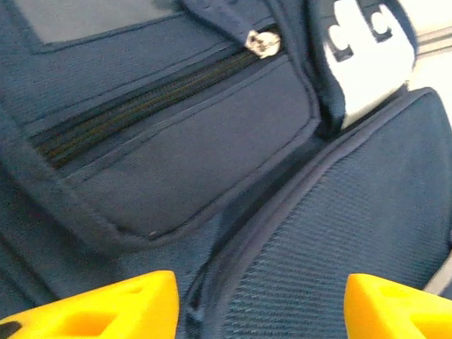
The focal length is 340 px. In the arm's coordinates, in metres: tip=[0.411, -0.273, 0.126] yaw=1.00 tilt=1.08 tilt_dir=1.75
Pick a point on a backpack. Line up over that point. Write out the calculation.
Backpack: pixel (223, 130)
Spot straight below the gripper: (220, 284)
Gap right in the image ~ 0.010 m
Gap up in the image ~ 0.053 m
Image right, in the arm's axes = (cos(yaw), sin(yaw)) = (cos(1.00), sin(1.00)) = (0.540, 0.841)
Image up, in the arm's axes = (-sin(yaw), cos(yaw)) = (-0.841, 0.540)
Move = gap right * image right + gap up * image up = 0.010 * (0.540, 0.841) + 0.053 * (-0.841, 0.540) = (-0.039, 0.037) m
New position = tip + move = (0.411, -0.273) + (-0.039, 0.037) = (0.372, -0.236) m
Length of the move = sqrt((-0.039)**2 + 0.037**2) = 0.054 m
Already lined up (within 0.02 m)? 0.054 >= 0.02, so no
